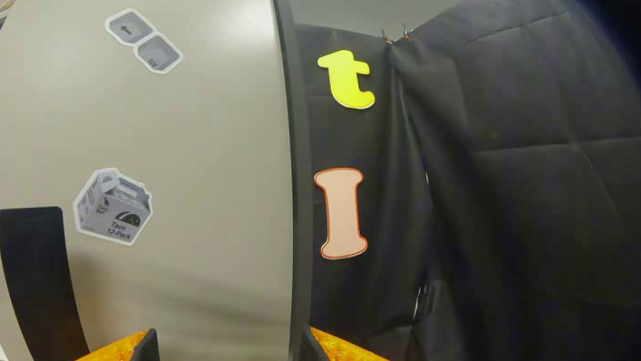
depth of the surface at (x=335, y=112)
95.1 centimeters
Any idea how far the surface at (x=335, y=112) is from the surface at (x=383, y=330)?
84.6 centimeters
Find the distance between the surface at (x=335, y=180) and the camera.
88.2 centimeters
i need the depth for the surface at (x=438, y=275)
91.3 centimeters
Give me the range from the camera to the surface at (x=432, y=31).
91.7 centimeters
